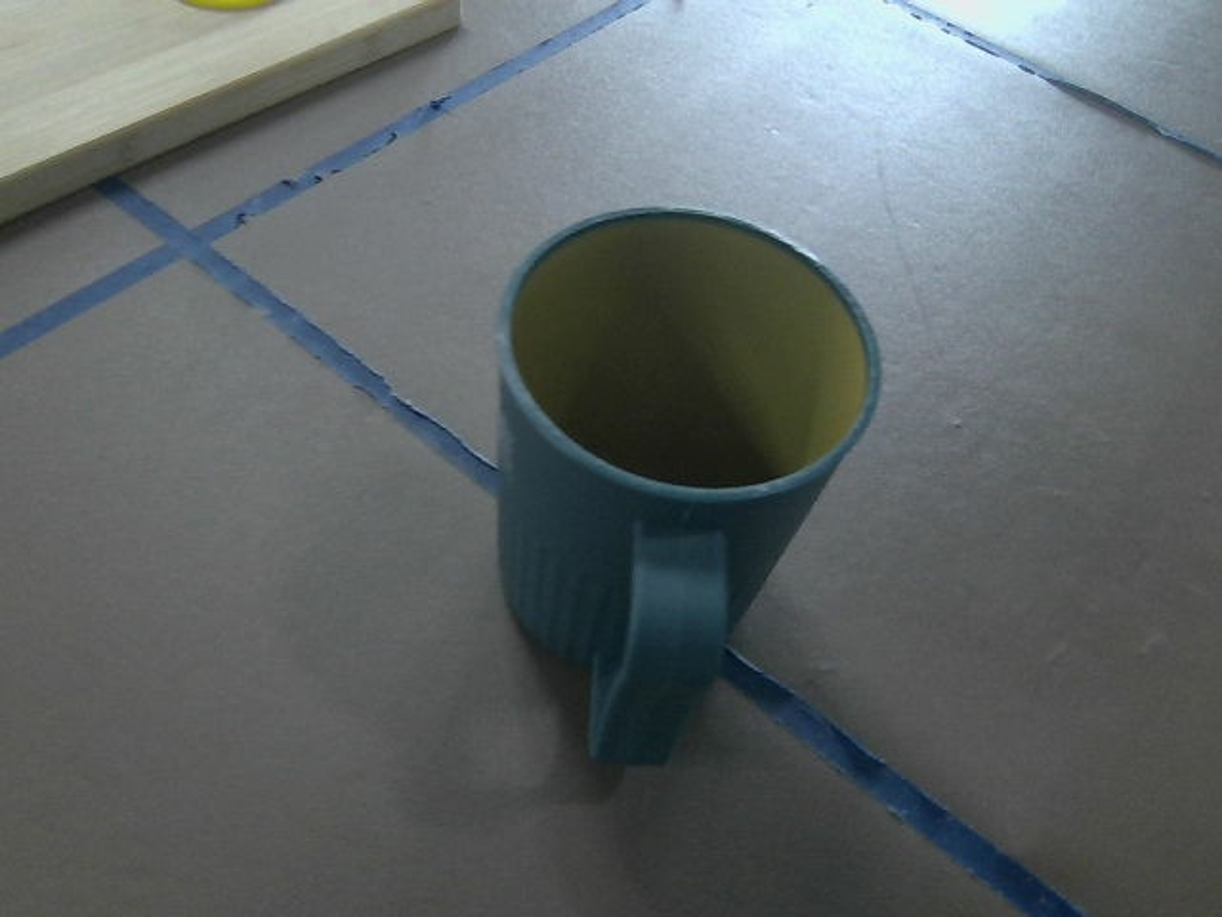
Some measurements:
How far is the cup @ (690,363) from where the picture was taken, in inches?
~9.5 in
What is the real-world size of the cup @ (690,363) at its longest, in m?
~0.120 m
